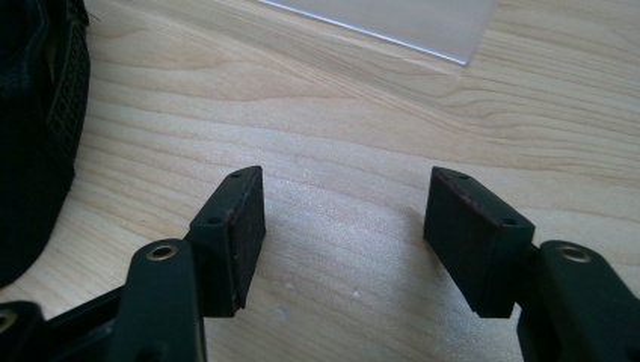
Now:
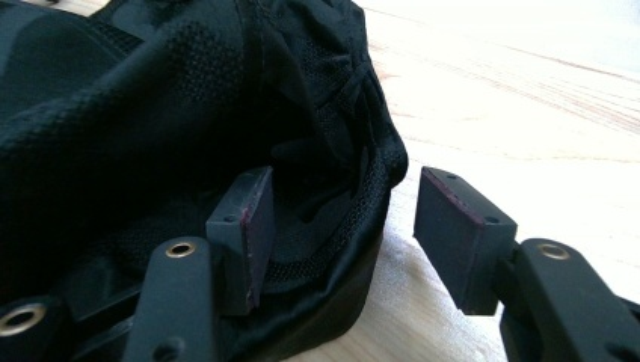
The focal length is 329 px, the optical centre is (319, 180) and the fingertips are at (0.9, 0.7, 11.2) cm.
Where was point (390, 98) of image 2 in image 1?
[131, 51]
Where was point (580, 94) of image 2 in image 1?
[307, 42]
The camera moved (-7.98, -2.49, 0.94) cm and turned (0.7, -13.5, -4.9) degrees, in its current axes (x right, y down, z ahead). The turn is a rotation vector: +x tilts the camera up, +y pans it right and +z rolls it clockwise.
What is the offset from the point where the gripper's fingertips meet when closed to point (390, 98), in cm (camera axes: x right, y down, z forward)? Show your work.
Same point in image 1: (131, 51)
Lens distortion: small
Without the rotation = (131, 51) rotated by (-0.7, 13.5, 4.9) degrees = (234, 56)
Disparity in x = 234 - 390 = -156 px
Pixels from centre = 234 - 319 = -85 px
Depth = (focal length * move right - pixels from centre * move ahead) / disparity = (329 * (-7.98) - (-85) * 0.94) / (-156) = (-2625.42 - (-79.9)) / (-156) = -2545.52 / (-156) = 16.3 cm
Right of the camera = (x - centre x) * depth / focal length = (390 - 319) * 16.3 / 329 = 3.5 cm
Down from the camera = (y - centre y) * depth / focal length = (98 - 180) * 16.3 / 329 = -4.1 cm
Offset = (right, down, depth) - fingertips = (3.5, -4.1, 16.3) - (0.9, 0.7, 11.2) = (2.6, -4.8, 5.1) cm
Between the fingers? no
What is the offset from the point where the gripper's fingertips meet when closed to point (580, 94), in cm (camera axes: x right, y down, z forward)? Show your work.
Same point in image 1: (307, 42)
Lens distortion: small
Without the rotation = (307, 42) rotated by (-0.7, 13.5, 4.9) degrees = (397, 46)
Disparity in x = 397 - 580 = -183 px
Pixels from centre = 397 - 319 = 78 px
Depth = (focal length * move right - pixels from centre * move ahead) / disparity = (329 * (-7.98) - 78 * 0.94) / (-183) = (-2625.42 - 73.32) / (-183) = -2698.74 / (-183) = 14.7 cm
Right of the camera ≈ 11.8 cm
Down from the camera ≈ -3.9 cm
Offset = (right, down, depth) - fingertips = (11.8, -3.9, 14.7) - (0.9, 0.7, 11.2) = (10.9, -4.6, 3.5) cm
Between the fingers? no
